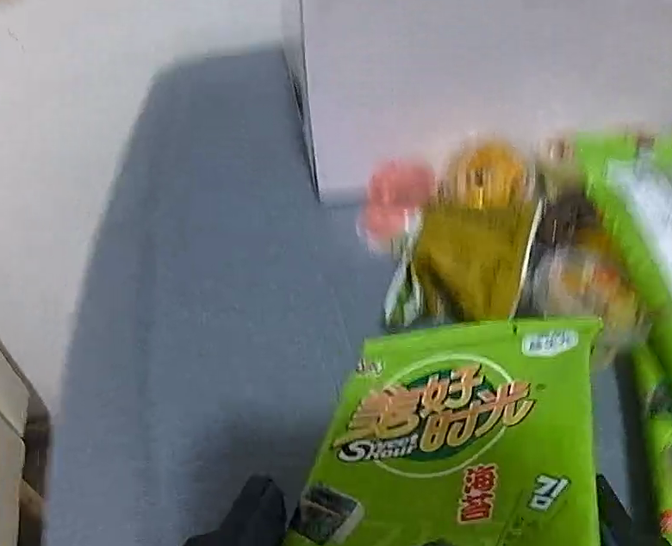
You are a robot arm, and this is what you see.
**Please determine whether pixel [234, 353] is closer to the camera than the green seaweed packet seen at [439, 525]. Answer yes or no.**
no

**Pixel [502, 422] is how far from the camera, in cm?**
11.2 cm

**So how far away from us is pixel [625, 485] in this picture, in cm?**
14.8 cm

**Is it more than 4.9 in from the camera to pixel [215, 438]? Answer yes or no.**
yes

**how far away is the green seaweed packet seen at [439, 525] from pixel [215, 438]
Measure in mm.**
105 mm

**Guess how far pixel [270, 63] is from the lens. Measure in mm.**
462 mm

